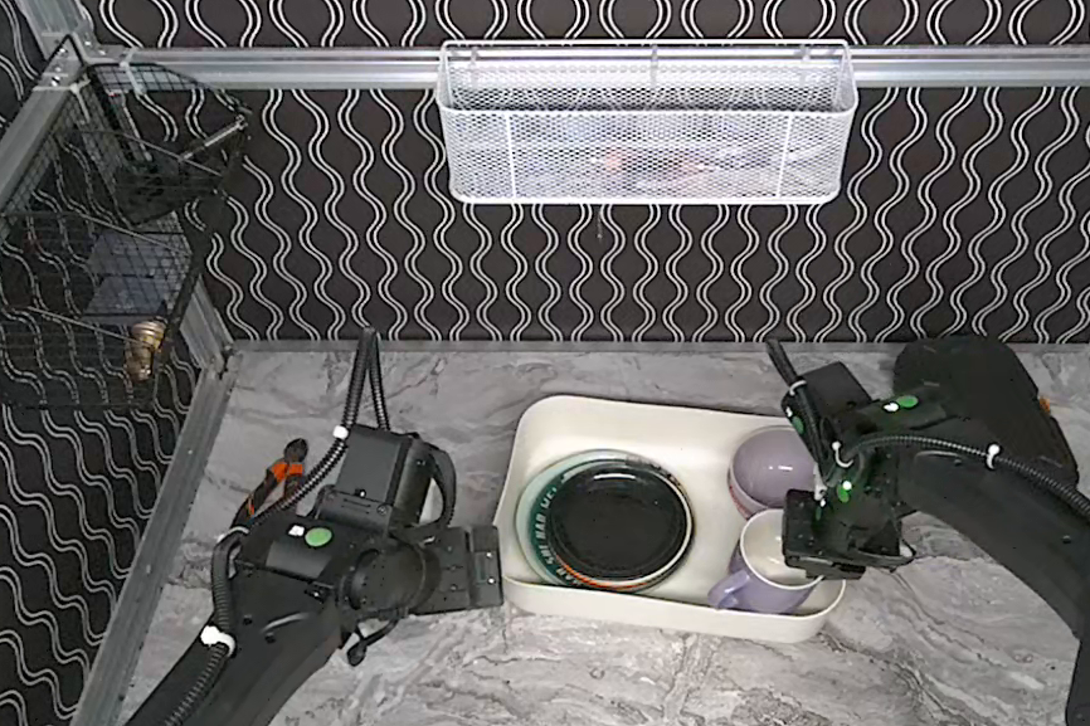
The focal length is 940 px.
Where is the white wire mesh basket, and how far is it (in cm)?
(762, 131), 96.3 cm
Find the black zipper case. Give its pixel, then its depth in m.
(1000, 384), 1.110 m
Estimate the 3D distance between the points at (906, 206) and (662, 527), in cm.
48.5
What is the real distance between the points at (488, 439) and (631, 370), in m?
0.207
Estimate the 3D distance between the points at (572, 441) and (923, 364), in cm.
43.8
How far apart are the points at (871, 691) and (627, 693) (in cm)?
24.4
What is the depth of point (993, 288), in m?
1.204
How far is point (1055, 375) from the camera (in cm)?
120.5
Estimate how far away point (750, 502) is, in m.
0.986
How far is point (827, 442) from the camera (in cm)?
75.9
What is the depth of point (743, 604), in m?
0.911
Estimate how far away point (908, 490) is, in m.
0.648
